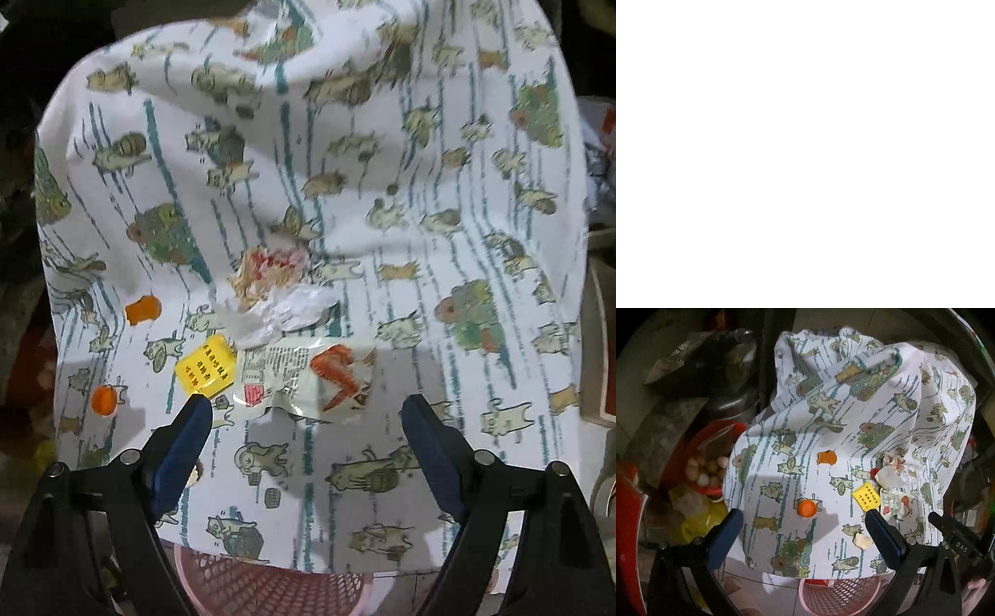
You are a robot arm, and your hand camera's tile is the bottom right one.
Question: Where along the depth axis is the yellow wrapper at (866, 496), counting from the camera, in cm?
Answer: Around 27.3 cm.

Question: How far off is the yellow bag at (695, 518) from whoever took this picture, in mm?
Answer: Depth: 272 mm.

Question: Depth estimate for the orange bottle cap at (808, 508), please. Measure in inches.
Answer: I'd say 9.3 in.

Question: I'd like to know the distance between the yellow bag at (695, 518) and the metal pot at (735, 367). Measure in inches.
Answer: I get 14.9 in.

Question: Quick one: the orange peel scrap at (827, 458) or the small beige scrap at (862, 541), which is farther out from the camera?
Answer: The orange peel scrap is further away.

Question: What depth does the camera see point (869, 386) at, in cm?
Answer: The camera is 14.2 cm from point (869, 386).

